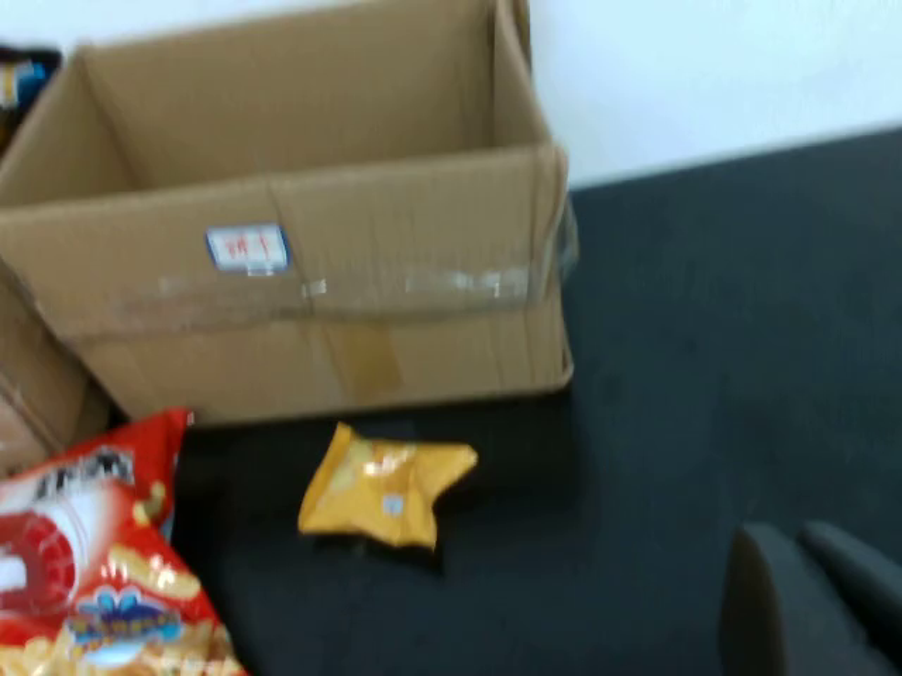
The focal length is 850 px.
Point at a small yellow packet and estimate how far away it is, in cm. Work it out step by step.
Pixel: (374, 486)
Edge pixels: (379, 539), (396, 442)
Apparent span = √((396 − 379)² + (539 − 442)²) = 98 px
True span ≈ 5.7 cm
Distance from the camera = focal length × true span / apparent span = 850 × 5.7 / 98 = 49.4 cm
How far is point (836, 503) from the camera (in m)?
0.456
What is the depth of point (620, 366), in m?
0.539
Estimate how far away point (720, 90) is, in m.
0.637
